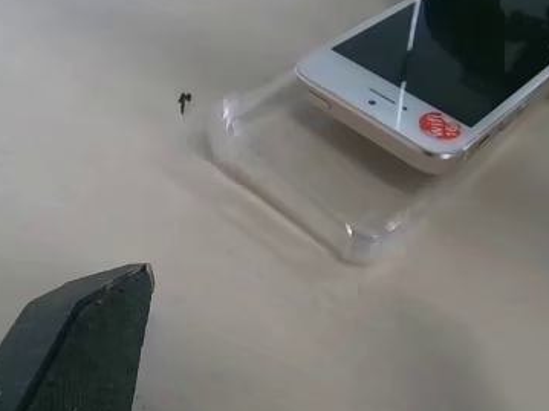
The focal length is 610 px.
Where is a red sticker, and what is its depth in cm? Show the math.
Position in the image: (433, 124)
Endpoints: (421, 117), (457, 135)
Span in pixels = sqrt((457 - 421)**2 + (135 - 117)**2) = 40 px
Physical span ~ 1.1 cm
Distance from the camera = focal length * physical span / span in pixels = 610 * 1.1 / 40 = 16.8 cm
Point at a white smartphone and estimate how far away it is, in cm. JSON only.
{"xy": [422, 78], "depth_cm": 16.9}
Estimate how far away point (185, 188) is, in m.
0.16
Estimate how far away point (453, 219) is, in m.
0.16
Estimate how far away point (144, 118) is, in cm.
17.3
